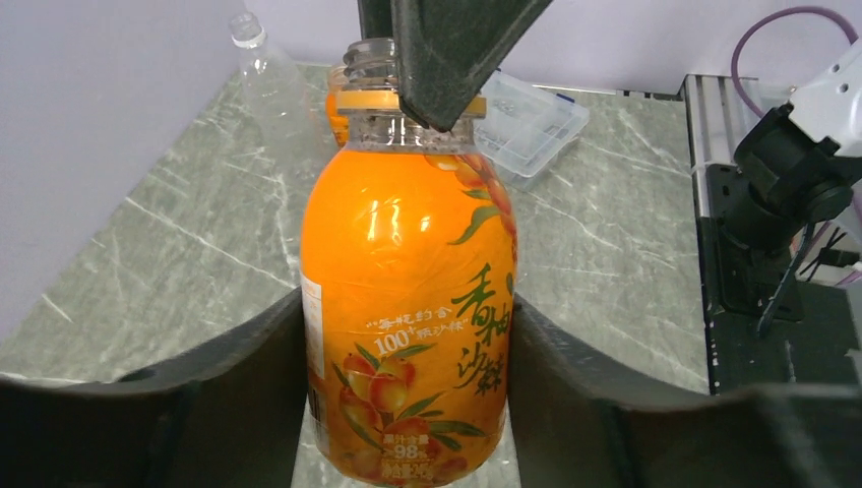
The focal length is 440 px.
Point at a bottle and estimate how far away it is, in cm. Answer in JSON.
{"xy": [408, 246], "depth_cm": 10.0}
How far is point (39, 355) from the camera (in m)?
0.453
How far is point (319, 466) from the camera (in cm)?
37.2
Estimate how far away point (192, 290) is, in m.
0.486
